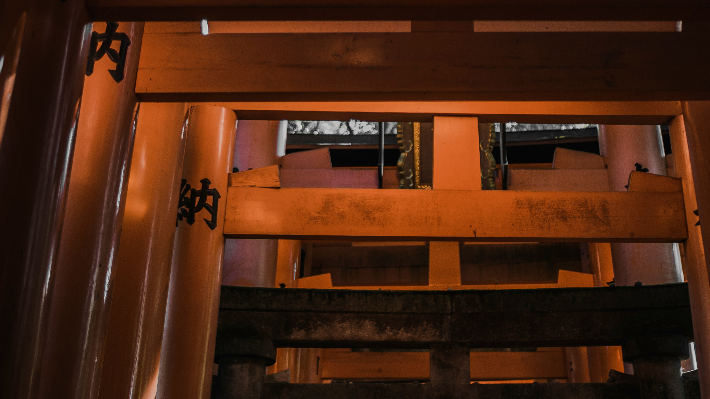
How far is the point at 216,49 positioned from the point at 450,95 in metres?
1.23

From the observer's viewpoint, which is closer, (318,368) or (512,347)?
(512,347)

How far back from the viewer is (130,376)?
4.11 metres

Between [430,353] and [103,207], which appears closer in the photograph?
[103,207]

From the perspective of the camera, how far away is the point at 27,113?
2.59m

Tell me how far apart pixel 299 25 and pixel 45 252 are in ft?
11.2

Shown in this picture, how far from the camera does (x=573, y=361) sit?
9.61 metres

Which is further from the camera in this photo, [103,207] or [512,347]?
[512,347]

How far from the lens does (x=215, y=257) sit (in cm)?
532

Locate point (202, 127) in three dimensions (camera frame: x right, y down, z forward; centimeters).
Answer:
(-111, -53, 558)

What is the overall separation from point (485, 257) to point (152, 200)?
29.1 feet

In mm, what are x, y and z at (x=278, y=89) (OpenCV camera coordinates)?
(-381, -553, 3798)

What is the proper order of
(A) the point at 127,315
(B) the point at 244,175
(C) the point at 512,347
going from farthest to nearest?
(C) the point at 512,347 → (B) the point at 244,175 → (A) the point at 127,315

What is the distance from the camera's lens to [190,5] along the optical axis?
112 inches

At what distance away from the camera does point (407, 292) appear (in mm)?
6054

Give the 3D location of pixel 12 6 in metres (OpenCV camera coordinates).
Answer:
(-0.96, -0.54, 2.14)

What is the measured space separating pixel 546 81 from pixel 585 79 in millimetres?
195

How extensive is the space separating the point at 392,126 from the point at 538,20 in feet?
43.8

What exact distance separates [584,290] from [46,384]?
161 inches

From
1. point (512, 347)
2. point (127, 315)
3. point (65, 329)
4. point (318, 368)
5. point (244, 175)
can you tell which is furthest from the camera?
point (318, 368)

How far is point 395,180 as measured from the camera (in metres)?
12.5

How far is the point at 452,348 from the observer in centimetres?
582

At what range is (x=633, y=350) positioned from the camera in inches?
223
